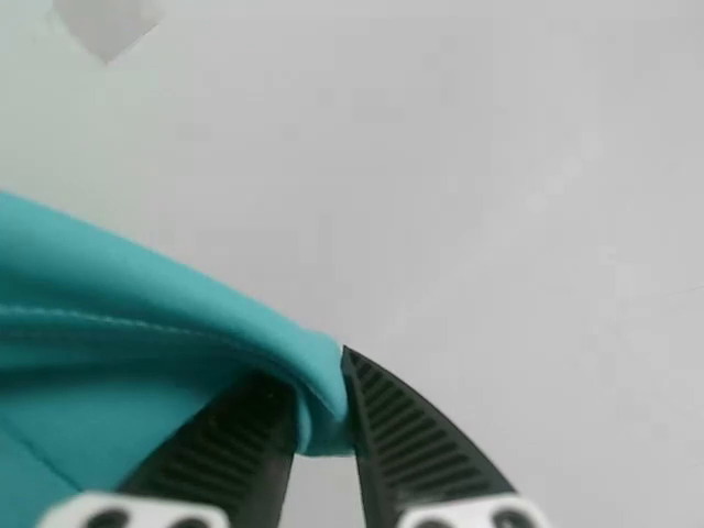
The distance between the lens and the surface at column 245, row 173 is 19.6 in.
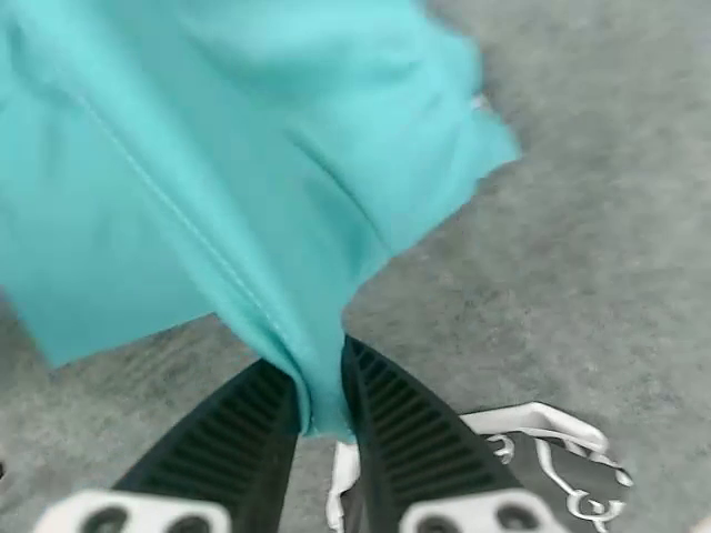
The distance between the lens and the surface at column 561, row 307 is 12.1 in.
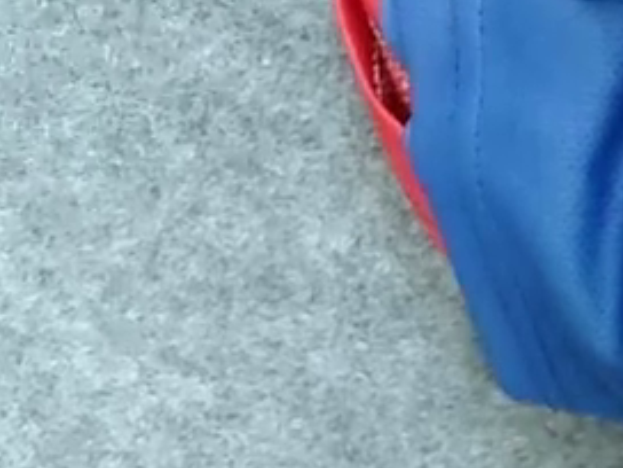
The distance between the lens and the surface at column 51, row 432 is 9.0 in.
